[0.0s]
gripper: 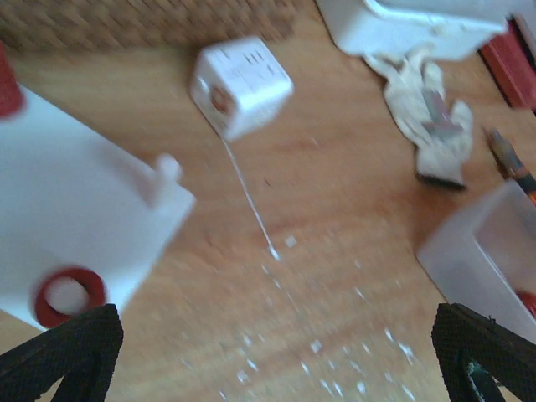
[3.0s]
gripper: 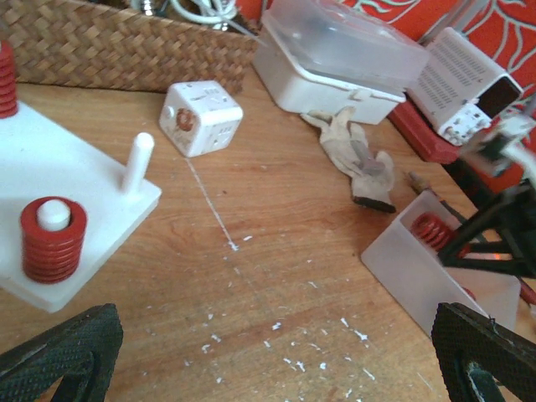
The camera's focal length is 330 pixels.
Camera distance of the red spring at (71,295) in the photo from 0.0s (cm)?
14.4
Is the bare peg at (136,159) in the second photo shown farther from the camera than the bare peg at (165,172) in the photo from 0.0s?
Yes
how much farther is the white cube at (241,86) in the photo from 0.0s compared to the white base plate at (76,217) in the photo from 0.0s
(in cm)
3.6
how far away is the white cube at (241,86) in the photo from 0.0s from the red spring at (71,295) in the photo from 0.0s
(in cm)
17.5
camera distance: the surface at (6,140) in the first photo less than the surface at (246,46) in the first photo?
Yes
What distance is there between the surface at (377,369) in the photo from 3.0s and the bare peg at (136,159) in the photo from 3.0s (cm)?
26.6
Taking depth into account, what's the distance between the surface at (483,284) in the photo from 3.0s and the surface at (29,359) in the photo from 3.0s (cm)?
43.7
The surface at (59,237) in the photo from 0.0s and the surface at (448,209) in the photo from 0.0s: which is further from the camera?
surface at (448,209) in the photo from 0.0s
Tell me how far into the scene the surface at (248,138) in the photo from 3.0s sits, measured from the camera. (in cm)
41.2
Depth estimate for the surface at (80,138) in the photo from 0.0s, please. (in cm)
22.5
